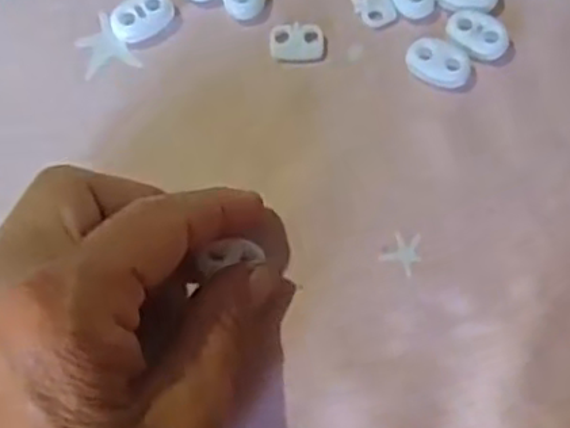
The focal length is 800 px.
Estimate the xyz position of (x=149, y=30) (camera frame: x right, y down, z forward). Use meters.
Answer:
(-0.046, -0.063, 0.294)

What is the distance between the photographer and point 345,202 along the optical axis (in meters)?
0.267

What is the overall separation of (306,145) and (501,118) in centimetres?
6.7

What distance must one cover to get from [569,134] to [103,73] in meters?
0.161

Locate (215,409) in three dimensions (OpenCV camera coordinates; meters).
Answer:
(-0.018, 0.053, 0.215)

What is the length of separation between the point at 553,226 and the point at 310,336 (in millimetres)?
87

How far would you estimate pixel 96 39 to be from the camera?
297 millimetres

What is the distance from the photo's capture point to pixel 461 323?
9.74 inches

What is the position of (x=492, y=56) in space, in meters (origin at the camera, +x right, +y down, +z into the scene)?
(0.072, -0.053, 0.278)

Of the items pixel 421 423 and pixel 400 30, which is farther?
pixel 400 30

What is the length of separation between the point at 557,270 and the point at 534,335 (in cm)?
2.3

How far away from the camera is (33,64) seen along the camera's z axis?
29.5 centimetres

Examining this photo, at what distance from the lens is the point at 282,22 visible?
0.293m

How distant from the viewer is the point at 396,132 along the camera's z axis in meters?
0.275

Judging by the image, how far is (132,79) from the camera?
29.0cm

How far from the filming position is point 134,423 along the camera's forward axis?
199 millimetres

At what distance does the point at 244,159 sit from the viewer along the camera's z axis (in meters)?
0.275

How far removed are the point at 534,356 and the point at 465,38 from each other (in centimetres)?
11.2

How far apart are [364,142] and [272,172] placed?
1.29 inches
